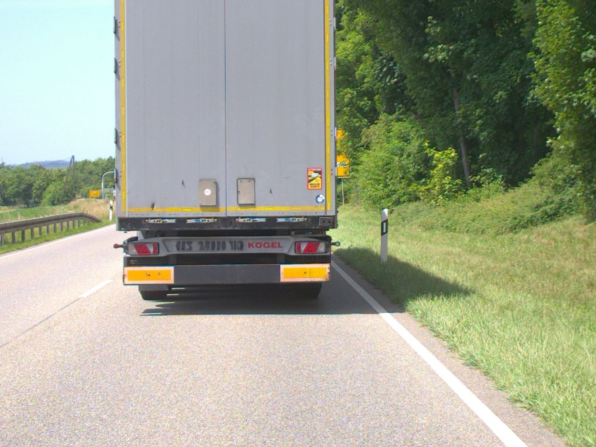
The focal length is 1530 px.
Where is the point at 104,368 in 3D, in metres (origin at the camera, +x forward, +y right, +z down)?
(12.80, -1.61, 1.20)

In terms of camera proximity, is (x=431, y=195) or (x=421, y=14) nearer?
(x=421, y=14)

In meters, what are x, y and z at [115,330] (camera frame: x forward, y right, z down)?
(15.98, -1.91, 1.11)

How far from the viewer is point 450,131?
58.1 m

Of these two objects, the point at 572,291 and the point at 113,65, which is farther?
the point at 572,291

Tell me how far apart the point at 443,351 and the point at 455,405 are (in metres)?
3.42

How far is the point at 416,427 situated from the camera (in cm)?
973

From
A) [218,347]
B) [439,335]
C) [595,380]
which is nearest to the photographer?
[595,380]

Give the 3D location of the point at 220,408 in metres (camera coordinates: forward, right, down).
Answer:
(10.46, -0.53, 1.25)

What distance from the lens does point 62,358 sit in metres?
13.4

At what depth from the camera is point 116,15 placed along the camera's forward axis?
16.9 m

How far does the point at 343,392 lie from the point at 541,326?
182 inches

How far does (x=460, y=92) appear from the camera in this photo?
5508 cm

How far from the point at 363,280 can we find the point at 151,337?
368 inches

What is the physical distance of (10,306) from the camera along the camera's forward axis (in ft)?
65.8

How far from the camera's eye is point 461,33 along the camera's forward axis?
50.9 meters

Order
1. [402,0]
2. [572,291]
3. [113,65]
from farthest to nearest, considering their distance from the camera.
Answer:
[402,0] → [572,291] → [113,65]

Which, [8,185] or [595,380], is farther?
[8,185]

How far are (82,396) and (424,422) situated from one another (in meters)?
2.66

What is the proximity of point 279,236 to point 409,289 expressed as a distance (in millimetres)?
1882

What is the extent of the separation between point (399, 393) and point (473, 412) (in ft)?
3.08

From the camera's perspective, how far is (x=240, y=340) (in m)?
15.0

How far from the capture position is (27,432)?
9.49m
